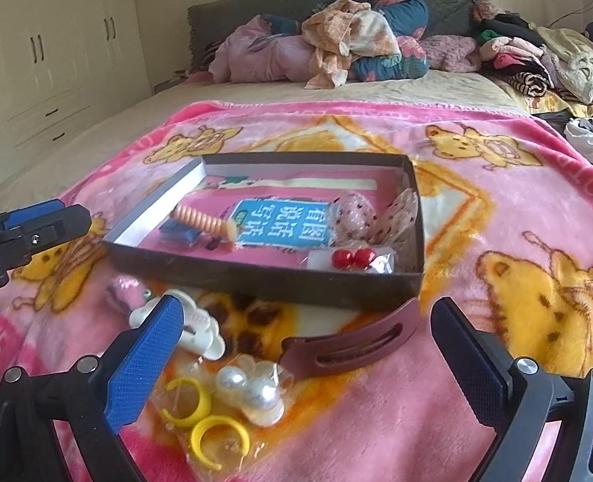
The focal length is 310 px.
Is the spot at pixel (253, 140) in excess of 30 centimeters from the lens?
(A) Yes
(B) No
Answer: (A) Yes
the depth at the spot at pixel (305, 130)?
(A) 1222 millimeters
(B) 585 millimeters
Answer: (B) 585 millimeters
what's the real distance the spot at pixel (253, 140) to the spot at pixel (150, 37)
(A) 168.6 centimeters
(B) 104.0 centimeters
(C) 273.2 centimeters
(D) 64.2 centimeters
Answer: (C) 273.2 centimeters
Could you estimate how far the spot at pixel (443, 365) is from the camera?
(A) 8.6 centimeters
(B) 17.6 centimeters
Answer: (B) 17.6 centimeters
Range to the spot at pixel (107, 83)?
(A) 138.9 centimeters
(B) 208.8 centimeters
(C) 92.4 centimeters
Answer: (B) 208.8 centimeters
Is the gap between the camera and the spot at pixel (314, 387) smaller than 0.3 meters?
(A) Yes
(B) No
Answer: (A) Yes
